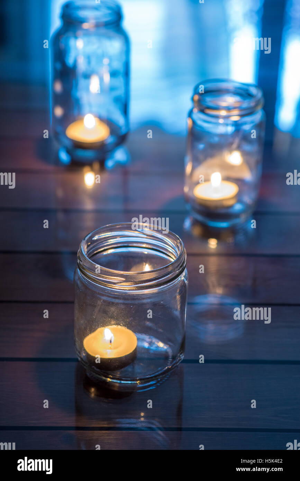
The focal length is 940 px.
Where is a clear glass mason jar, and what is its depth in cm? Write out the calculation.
Pixel: (130, 303)
Edge pixels: (129, 384), (132, 224)
Size in the image = sqrt((132 - 129)^2 + (384 - 224)^2) = 160 px
Actual size ≈ 11.2 cm
Distance = focal length * actual size / size in the image = 940 * 11.2 / 160 = 65.8 cm
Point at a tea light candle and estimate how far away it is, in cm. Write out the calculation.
Pixel: (111, 347)
Edge pixels: (85, 350), (136, 345)
Size in the image = sqrt((136 - 85)^2 + (350 - 345)^2) = 51 px
Actual size ≈ 3.6 cm
Distance = focal length * actual size / size in the image = 940 * 3.6 / 51 = 66.4 cm
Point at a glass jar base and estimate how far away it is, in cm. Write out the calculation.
Pixel: (134, 369)
Edge pixels: (88, 377), (182, 358)
Size in the image = sqrt((182 - 88)^2 + (377 - 358)^2) = 96 px
Actual size ≈ 6.7 cm
Distance = focal length * actual size / size in the image = 940 * 6.7 / 96 = 65.6 cm
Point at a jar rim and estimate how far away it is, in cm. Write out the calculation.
Pixel: (130, 240)
Edge pixels: (77, 255), (186, 256)
Size in the image = sqrt((186 - 77)^2 + (256 - 255)^2) = 109 px
Actual size ≈ 7.8 cm
Distance = focal length * actual size / size in the image = 940 * 7.8 / 109 = 67.3 cm
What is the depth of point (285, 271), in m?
0.78
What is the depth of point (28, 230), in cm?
82.4
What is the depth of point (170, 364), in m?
0.67
